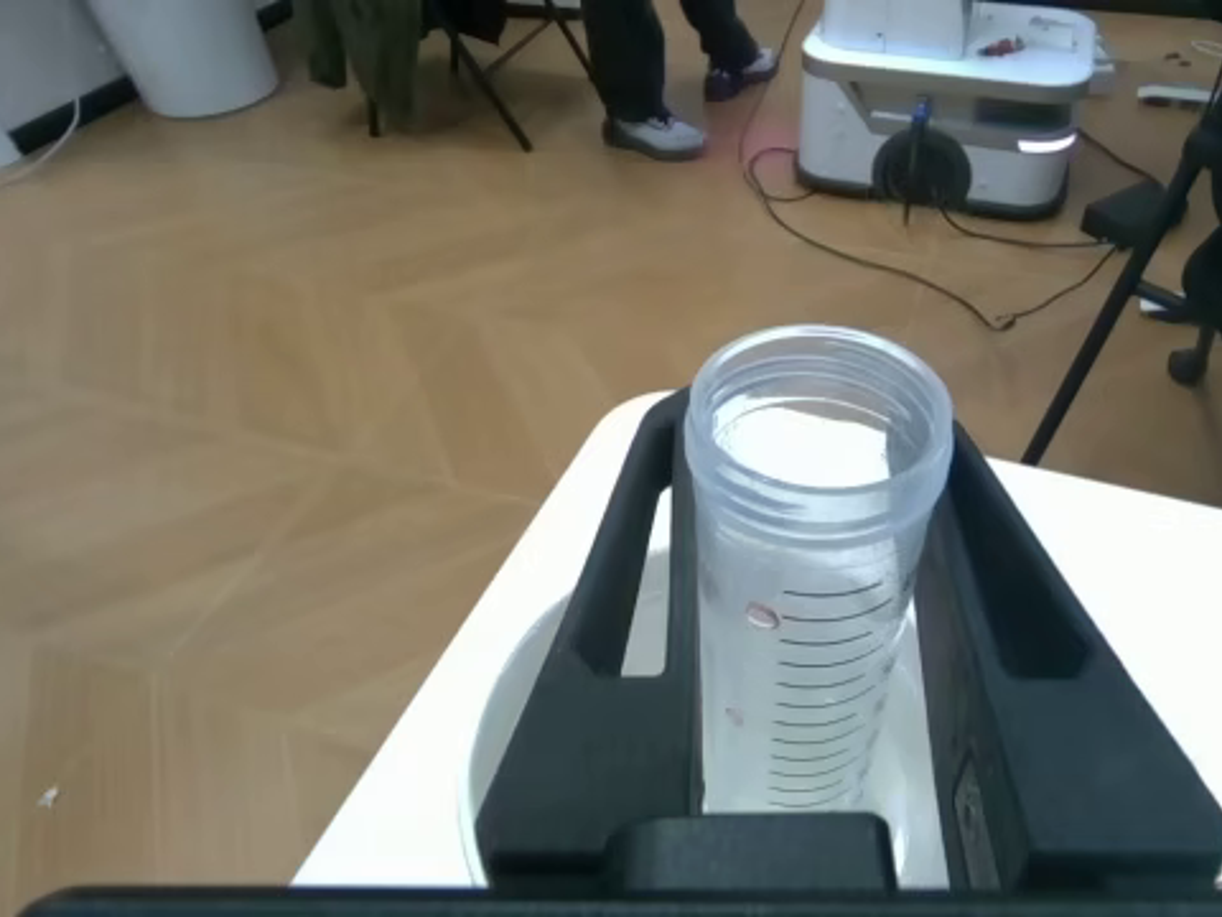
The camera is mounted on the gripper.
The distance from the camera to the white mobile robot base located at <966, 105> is 64 inches.
